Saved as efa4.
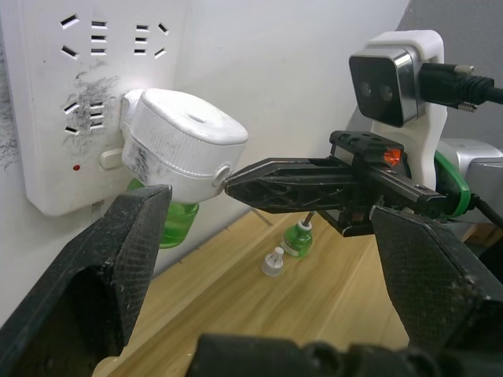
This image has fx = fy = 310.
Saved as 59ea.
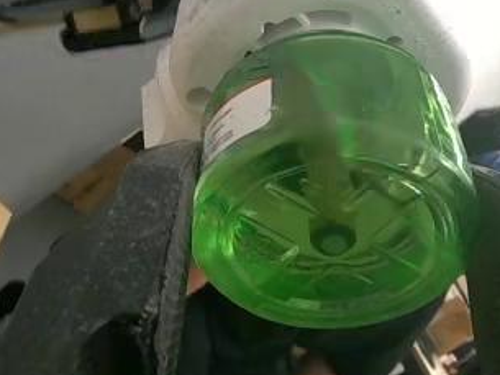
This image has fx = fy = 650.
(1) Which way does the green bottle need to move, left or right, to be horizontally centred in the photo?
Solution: left
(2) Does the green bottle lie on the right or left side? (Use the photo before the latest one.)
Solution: left
